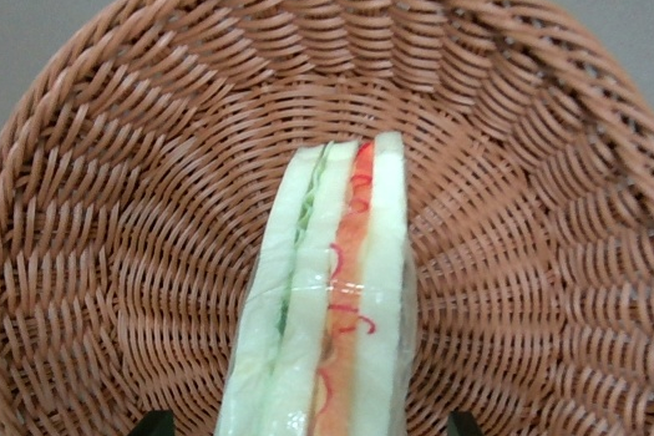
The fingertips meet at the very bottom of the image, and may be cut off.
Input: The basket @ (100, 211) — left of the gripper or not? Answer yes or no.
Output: yes
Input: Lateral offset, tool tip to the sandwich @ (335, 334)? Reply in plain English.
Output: Roughly 0.3 in to the right for the sandwich @ (335, 334).
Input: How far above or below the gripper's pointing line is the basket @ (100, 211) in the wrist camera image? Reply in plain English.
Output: Approximately 2.6 in up.
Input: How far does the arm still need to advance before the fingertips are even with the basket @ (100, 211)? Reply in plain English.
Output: 3.0 in in the pointing direction.
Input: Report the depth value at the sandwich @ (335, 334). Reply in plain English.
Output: Around 5.6 in.
